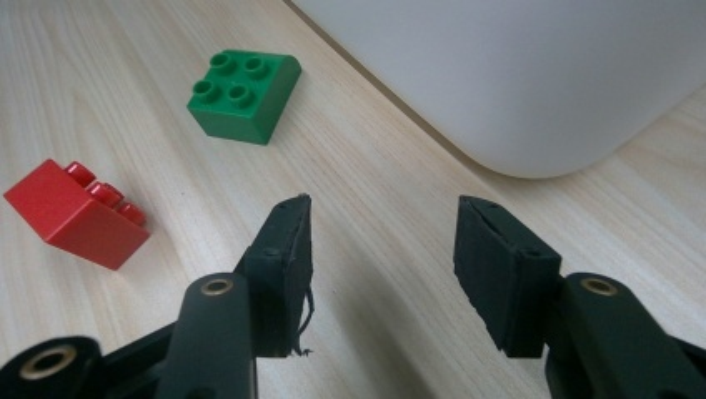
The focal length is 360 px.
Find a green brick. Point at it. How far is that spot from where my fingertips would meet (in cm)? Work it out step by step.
Where the fingertips would meet: at (380, 227), depth ≈ 11.2 cm
Green brick: at (243, 90), depth ≈ 14.8 cm
Forward = object depth - fingertip depth = 14.8 - 11.2 = 3.6 cm
Right of the fingertips ≈ -5.3 cm
Down from the fingertips ≈ -5.4 cm
Total distance = √(forward² + right² + down²) = √(3.6² + (-5.3)² + (-5.4)²) = 8.4 cm
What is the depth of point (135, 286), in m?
0.136
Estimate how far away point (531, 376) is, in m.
0.107
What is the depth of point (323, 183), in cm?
14.7
